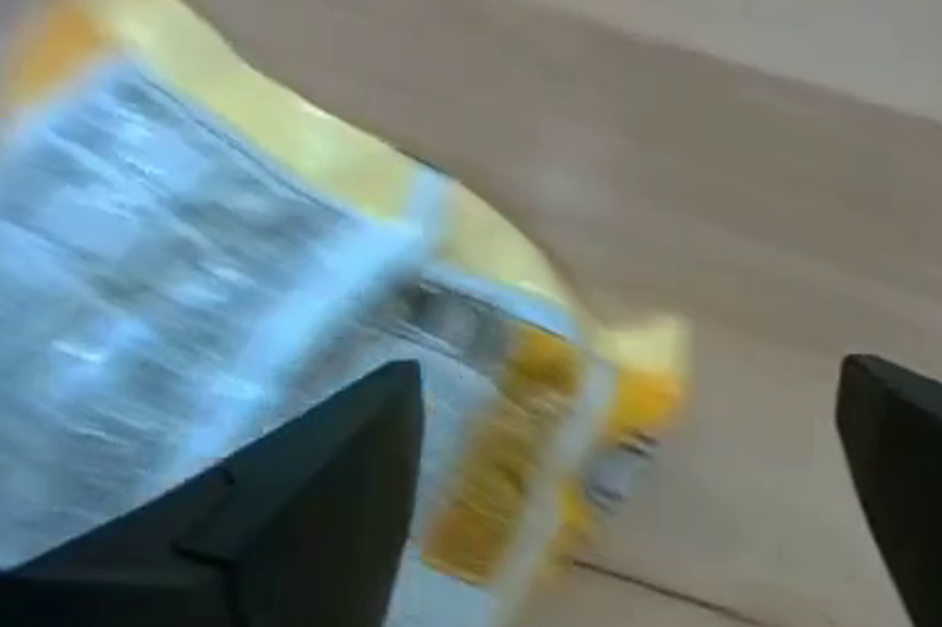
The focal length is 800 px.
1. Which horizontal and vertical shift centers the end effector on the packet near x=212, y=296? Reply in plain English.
6.3 centimeters left and 1.1 centimeters up should do it.
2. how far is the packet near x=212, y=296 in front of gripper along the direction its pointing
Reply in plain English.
Around 1.1 centimeters to go.
